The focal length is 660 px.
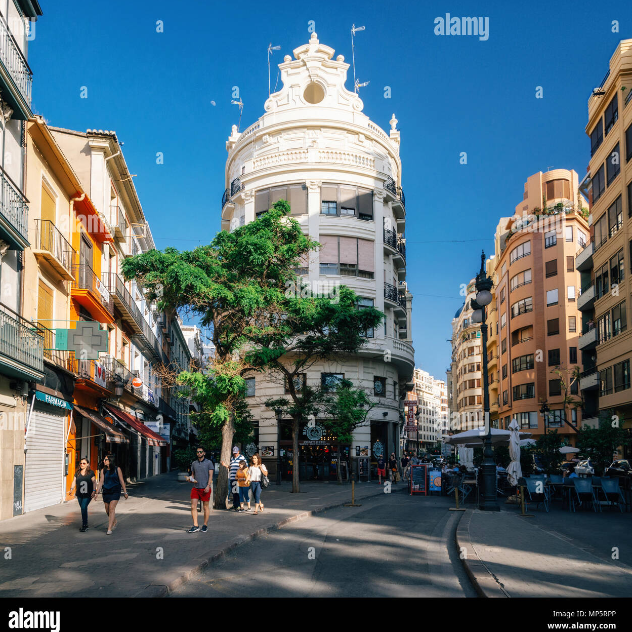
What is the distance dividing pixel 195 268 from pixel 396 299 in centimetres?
2231

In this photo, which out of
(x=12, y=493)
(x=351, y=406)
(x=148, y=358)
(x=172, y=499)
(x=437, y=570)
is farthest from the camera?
(x=148, y=358)

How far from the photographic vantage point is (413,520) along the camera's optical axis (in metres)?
16.5

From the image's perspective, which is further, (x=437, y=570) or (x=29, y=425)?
(x=29, y=425)

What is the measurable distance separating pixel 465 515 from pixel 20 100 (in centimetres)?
1538

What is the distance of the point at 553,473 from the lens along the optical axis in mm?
24929

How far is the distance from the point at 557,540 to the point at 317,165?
2883 centimetres

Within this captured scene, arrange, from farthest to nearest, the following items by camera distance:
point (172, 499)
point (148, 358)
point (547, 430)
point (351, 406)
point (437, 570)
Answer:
point (547, 430)
point (148, 358)
point (351, 406)
point (172, 499)
point (437, 570)

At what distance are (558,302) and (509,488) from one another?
1399 inches

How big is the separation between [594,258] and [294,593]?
117 feet

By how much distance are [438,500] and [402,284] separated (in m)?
22.2

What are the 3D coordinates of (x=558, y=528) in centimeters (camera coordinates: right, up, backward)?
(508, -446, -1380)

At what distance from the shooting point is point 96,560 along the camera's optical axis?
9530 mm

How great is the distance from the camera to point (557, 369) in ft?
177

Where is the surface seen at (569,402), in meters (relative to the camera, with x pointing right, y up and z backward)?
(18.18, -6.22, -47.19)

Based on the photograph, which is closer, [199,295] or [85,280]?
[199,295]

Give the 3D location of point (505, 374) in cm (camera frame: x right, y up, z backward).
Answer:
(1896, -586, -6588)

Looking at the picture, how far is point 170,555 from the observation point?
9810mm

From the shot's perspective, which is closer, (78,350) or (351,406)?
(78,350)

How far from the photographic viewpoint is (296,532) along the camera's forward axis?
13.8 m

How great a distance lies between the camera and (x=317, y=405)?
34.1m

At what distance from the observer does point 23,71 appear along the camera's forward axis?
57.7 ft

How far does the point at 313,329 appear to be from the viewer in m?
22.8
